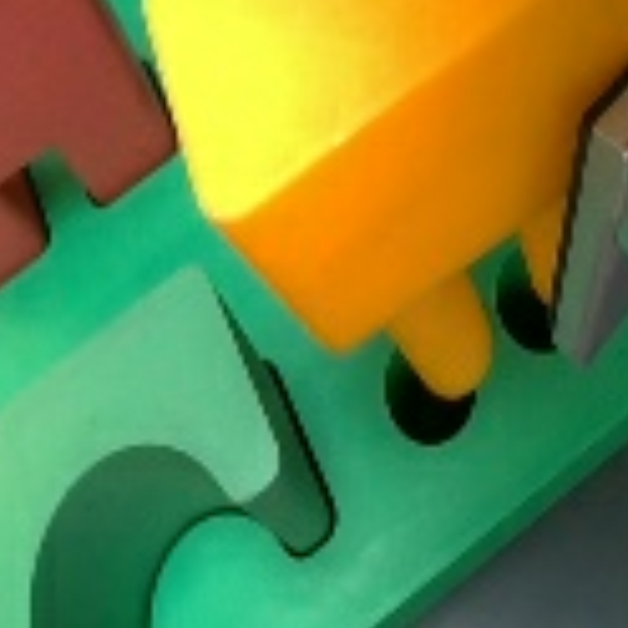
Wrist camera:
From this vantage point, how far off is the spot at column 169, row 443? Reply in plain English. -> Roughly 14.3 centimeters.
So which is further, the spot at column 514, row 524 or the spot at column 478, row 579? Reply in plain English. -> The spot at column 478, row 579 is the more distant one.
What depth would a depth sensor at the camera report for the spot at column 351, row 493? Reply in plain English. -> That's 18.5 centimeters.
what is distance of the spot at column 473, row 544 to the camera
Reply in plain English. -> Estimated at 17.9 centimeters.
Depth-wise, which is further back, the spot at column 590, row 468 or the spot at column 63, row 620? Reply in plain English. -> That would be the spot at column 590, row 468.
how far is it the spot at column 169, row 443 to the spot at column 478, row 579
Reply in plain English. -> Somewhere around 11.4 centimeters.
